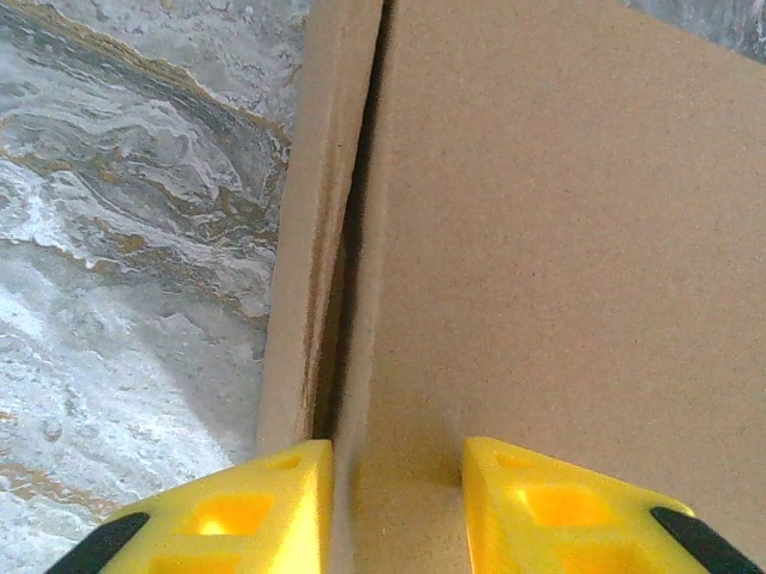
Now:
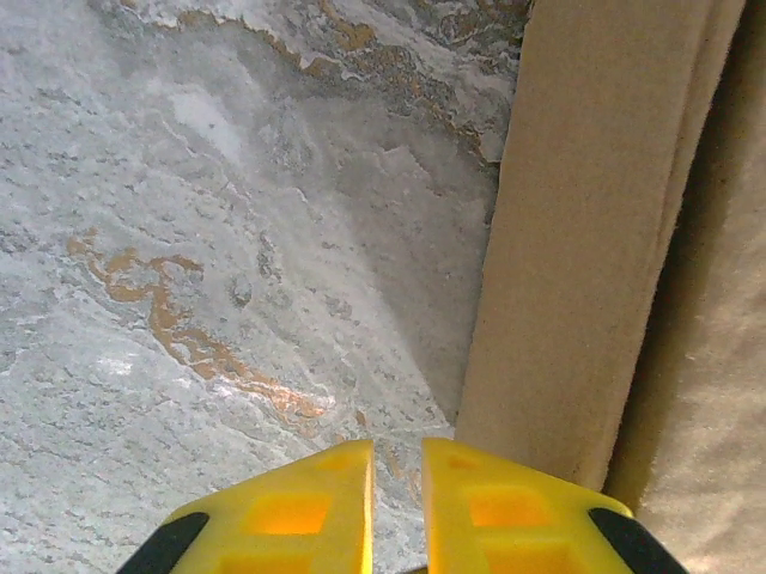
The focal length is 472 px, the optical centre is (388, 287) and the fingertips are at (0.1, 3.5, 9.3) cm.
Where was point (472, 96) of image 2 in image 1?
[230, 274]
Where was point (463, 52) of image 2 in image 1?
[219, 245]
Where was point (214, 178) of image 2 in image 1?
[21, 351]
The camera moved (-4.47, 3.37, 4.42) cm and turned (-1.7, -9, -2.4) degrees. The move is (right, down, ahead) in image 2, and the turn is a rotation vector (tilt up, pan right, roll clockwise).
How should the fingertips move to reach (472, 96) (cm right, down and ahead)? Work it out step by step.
In image 1: (230, 274)
Lens distortion: small
Corrected for the turn = (230, 274) rotated by (1.7, 9, 2.4) degrees = (310, 256)
Disparity in x = 310 - 472 = -162 px
Pixels from centre = 310 - 388 = -78 px
Depth = (focal length × move right - pixels from centre × move ahead) / disparity = (472 × (-4.47) - (-78) × 4.42) / (-162) = (-2109.84 - (-344.76)) / (-162) = -1765.08 / (-162) = 10.9 cm
Right of the camera = (x - centre x) × depth / focal length = (472 - 388) × 10.9 / 472 = 1.9 cm
Down from the camera = (y - centre y) × depth / focal length = (96 - 287) × 10.9 / 472 = -4.4 cm
From the fingertips = (right, down, depth) - fingertips = (1.9, -4.4, 10.9) - (0.1, 3.5, 9.3) = (1.8, -7.9, 1.6) cm
Between the fingers? no
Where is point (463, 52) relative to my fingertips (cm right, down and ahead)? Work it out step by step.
In image 1: (219, 245)
Lens distortion: small
Corrected for the turn = (219, 245) rotated by (1.7, 9, 2.4) degrees = (300, 228)
Disparity in y = 228 - 52 = 176 px
Pixels from centre = 228 - 287 = -59 px
Depth = (focal length × move down - pixels from centre × move ahead) / disparity = (472 × 3.37 - (-59) × 4.42) / 176 = (1590.64 - (-260.78)) / 176 = 1851.42 / 176 = 10.5 cm
Right of the camera = (x - centre x) × depth / focal length = (463 - 388) × 10.5 / 472 = 1.7 cm
Down from the camera = (y - centre y) × depth / focal length = (52 - 287) × 10.5 / 472 = -5.2 cm
From the fingertips = (right, down, depth) - fingertips = (1.7, -5.2, 10.5) - (0.1, 3.5, 9.3) = (1.6, -8.7, 1.2) cm
Between the fingers? no
